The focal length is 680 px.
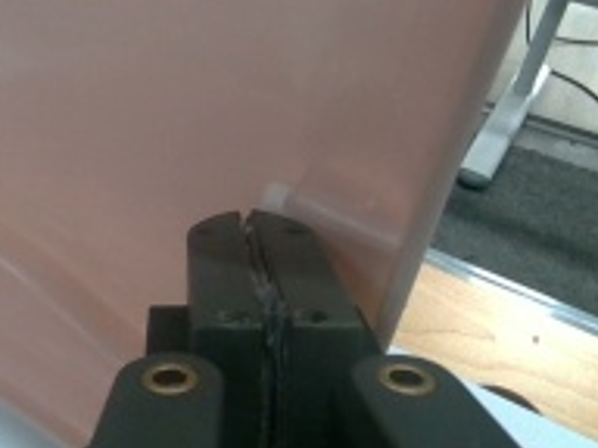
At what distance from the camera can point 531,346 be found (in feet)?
1.263

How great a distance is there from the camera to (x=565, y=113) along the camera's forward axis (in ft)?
5.380

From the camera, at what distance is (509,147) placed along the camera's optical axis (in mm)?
1514

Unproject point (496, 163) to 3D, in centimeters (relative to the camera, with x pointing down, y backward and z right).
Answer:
(-12.1, -143.3, 38.6)

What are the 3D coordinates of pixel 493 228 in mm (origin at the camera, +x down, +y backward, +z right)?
(9, -1358, 360)

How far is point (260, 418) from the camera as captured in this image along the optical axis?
8.0 cm

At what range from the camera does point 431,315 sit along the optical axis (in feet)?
1.282

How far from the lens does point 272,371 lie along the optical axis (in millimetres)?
80

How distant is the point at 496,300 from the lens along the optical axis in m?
0.405

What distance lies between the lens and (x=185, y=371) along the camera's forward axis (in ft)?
0.231

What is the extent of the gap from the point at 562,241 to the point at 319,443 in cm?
135.6

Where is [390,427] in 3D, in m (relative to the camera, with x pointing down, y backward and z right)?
(0.019, -0.064, 0.008)

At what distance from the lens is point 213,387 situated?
6.8 cm
